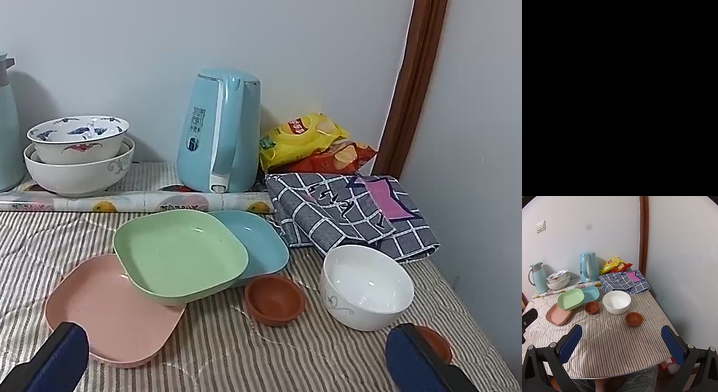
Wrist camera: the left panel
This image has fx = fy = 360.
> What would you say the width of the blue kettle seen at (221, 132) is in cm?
13.2 cm or so.
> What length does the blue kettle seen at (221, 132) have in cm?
I'd say 20.1 cm.
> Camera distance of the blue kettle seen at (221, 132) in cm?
The depth is 49.9 cm.
